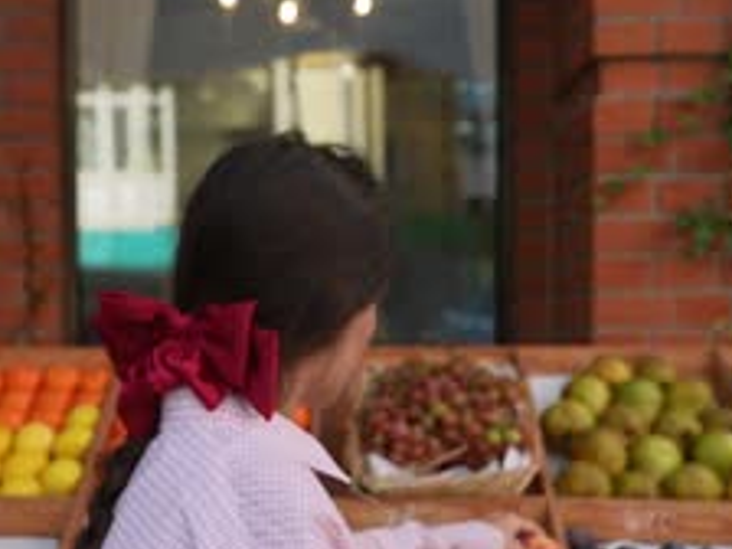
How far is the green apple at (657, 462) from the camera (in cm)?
365.4
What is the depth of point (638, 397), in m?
3.85
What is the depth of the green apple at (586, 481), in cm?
357.2
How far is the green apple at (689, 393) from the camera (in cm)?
389.5
